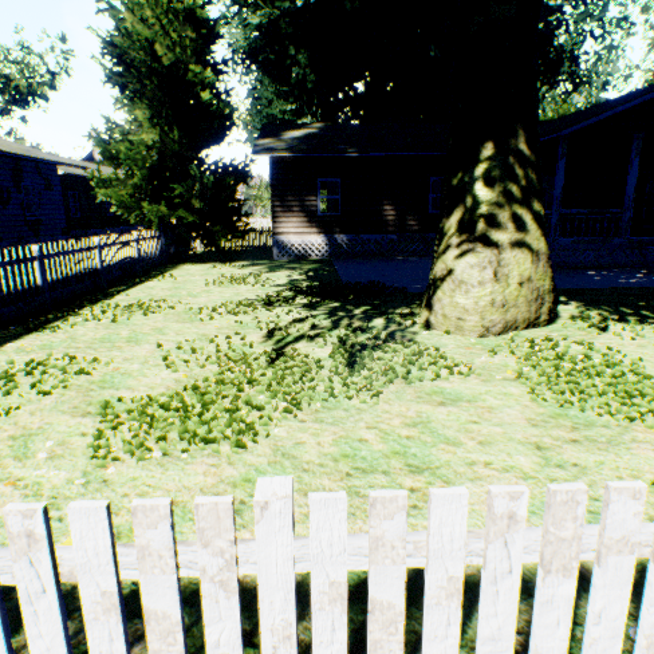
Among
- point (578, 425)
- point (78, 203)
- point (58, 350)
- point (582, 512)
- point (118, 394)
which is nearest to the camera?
point (582, 512)

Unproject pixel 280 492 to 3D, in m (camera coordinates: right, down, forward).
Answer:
(-0.15, 0.53, 1.41)

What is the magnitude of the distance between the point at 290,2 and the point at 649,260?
37.7m

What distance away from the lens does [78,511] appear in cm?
136

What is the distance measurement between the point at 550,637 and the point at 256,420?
11.0ft

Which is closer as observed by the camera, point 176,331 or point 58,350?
point 58,350

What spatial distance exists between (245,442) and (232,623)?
2613mm

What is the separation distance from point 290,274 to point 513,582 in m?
13.9

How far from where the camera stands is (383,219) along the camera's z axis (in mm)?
19124

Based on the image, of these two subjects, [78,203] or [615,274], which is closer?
[615,274]

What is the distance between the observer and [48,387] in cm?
554

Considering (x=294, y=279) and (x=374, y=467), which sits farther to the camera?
(x=294, y=279)

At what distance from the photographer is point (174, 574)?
144cm

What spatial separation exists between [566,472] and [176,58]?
18.4 metres

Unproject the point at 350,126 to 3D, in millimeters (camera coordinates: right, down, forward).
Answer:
(1223, -10488, 21816)

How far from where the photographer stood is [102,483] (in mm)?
3619

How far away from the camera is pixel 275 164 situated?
60.0ft

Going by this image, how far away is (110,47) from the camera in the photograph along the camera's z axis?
15.6 metres

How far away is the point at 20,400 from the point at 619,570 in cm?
596

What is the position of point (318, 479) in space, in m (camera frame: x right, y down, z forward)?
(-0.07, 1.26, 3.65)

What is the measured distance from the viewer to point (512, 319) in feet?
24.9

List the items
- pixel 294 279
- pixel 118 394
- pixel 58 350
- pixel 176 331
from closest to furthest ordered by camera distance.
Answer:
1. pixel 118 394
2. pixel 58 350
3. pixel 176 331
4. pixel 294 279

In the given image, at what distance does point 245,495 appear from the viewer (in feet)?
11.3
